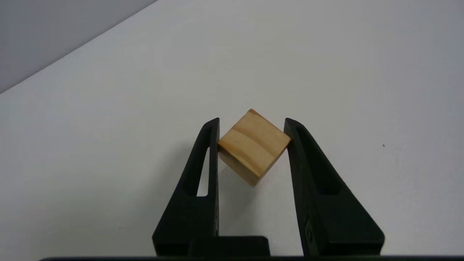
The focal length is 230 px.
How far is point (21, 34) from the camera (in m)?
0.158
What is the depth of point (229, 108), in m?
0.172
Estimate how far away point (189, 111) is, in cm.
17.0
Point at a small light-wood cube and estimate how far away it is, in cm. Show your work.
Location: (253, 143)
Edge pixels: (231, 128), (273, 164)
Size in pixels = √((273 - 231)² + (164 - 128)²) = 55 px
True size ≈ 2.4 cm
Distance from the camera = focal length × true size / size in pixels = 230 × 2.4 / 55 = 10.0 cm
